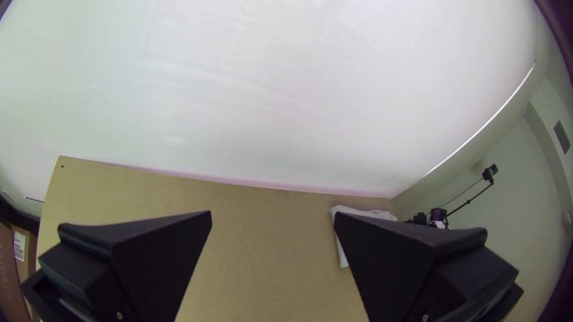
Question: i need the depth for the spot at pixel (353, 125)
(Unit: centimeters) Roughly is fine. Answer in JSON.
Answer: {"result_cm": 45}

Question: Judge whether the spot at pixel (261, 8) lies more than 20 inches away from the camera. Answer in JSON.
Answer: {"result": false}

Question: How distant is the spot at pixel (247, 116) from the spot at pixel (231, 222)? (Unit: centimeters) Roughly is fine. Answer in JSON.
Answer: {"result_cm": 23}

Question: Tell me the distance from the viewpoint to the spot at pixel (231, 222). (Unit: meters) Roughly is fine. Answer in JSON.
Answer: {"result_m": 0.44}

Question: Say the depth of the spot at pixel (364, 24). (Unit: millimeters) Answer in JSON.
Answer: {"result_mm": 246}

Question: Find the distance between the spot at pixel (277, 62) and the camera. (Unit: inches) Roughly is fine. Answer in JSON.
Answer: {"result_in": 11}

